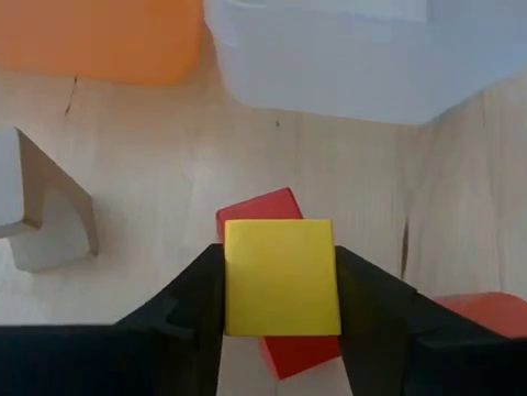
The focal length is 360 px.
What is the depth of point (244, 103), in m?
0.18
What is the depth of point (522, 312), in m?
0.09
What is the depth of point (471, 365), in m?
0.05
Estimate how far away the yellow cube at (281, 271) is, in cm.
8.8
